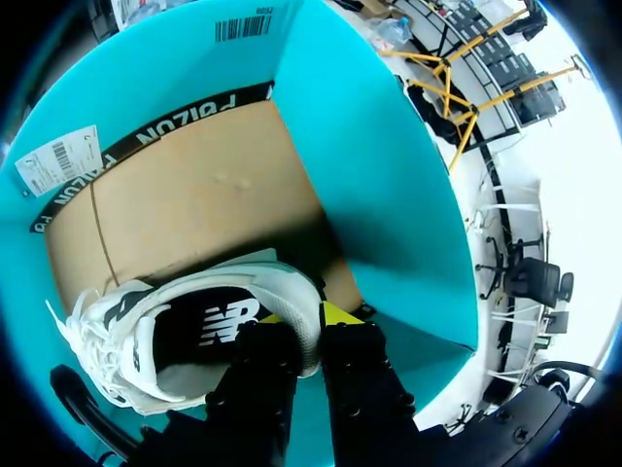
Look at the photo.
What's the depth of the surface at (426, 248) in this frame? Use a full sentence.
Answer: From the lens, the surface at (426, 248) is about 0.111 m away.
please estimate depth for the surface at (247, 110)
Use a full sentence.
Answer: Looking through the camera, the surface at (247, 110) is about 0.200 m away.
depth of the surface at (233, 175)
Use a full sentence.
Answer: From the lens, the surface at (233, 175) is about 0.194 m away.
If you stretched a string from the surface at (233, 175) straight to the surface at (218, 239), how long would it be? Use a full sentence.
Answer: The 3D distance between the surface at (233, 175) and the surface at (218, 239) comes to 0.067 m.
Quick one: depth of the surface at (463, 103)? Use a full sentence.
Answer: The surface at (463, 103) has a depth from the camera of 1.153 m.
